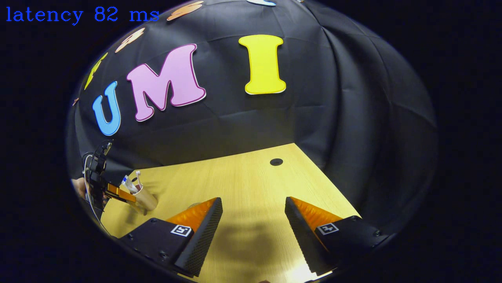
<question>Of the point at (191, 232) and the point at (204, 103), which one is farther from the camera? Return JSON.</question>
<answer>{"answer": "point at (204, 103)"}</answer>
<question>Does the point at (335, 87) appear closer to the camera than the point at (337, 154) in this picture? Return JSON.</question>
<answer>{"answer": true}</answer>
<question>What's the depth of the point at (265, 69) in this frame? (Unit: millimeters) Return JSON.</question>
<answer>{"answer_mm": 407}</answer>
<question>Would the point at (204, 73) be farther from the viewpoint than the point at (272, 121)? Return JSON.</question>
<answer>{"answer": false}</answer>
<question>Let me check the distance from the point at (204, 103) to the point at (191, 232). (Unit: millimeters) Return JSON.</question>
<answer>{"answer_mm": 490}</answer>
